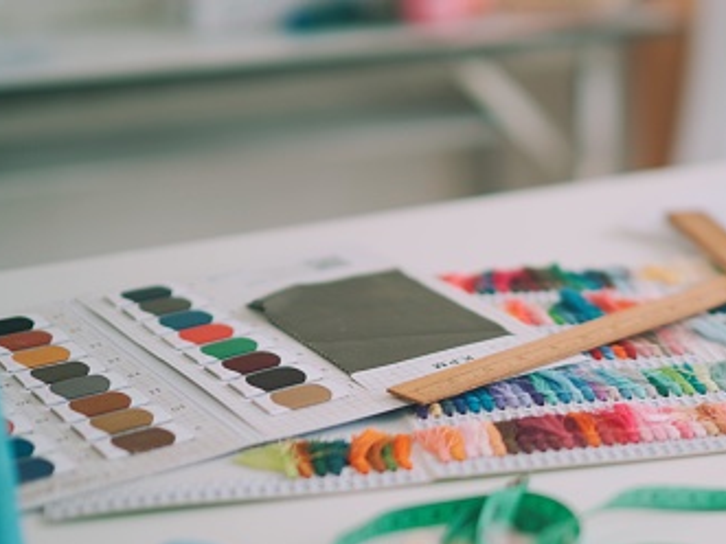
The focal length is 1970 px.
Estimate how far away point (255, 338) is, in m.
1.001
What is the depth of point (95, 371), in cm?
95.8
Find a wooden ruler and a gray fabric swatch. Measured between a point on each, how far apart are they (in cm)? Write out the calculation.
Wooden ruler: pixel (670, 306), depth ≈ 107.2 cm
Gray fabric swatch: pixel (373, 319), depth ≈ 103.4 cm
Difference in the image plane ≈ 15.7 cm
Depth difference = 107.2 - 103.4 = 3.8 cm
Distance = √(difference in the image plane² + depth difference²) = √(15.7² + 3.8²) = 16.2 cm
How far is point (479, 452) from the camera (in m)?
0.902
